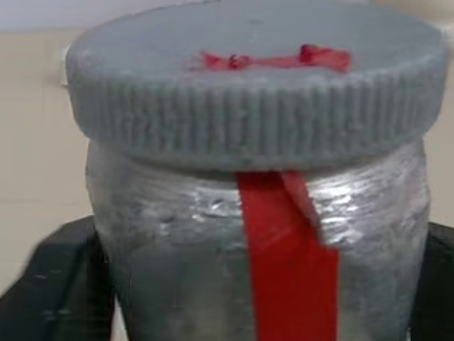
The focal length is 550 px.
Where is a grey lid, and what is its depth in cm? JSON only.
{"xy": [254, 78], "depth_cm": 5.8}
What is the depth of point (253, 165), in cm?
5.9
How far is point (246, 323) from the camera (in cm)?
6.5
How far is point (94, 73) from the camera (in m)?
0.061
